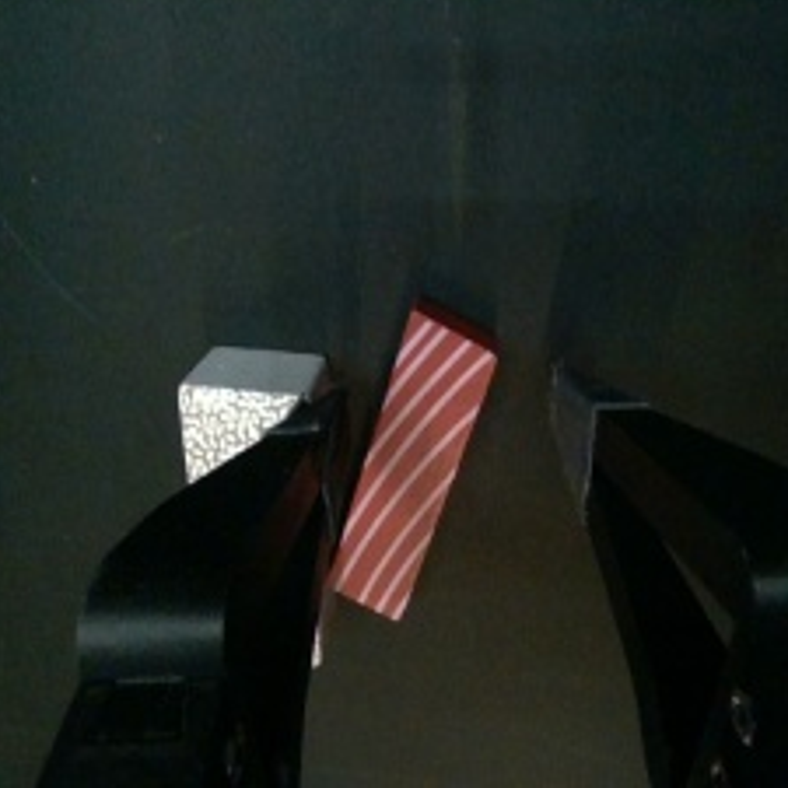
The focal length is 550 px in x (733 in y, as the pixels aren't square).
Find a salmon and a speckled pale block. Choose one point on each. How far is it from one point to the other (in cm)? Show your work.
Salmon: pixel (415, 460), depth ≈ 14.1 cm
Speckled pale block: pixel (250, 418), depth ≈ 13.5 cm
Difference across the image ≈ 4.1 cm
Depth difference = 14.1 - 13.5 = 0.6 cm
Distance = sqrt(difference across the image^2 + depth difference^2) = sqrt(4.1^2 + 0.6^2) = 4.1 cm
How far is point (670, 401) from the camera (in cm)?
14.6
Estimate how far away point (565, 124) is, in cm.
13.3
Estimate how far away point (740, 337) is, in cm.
13.9
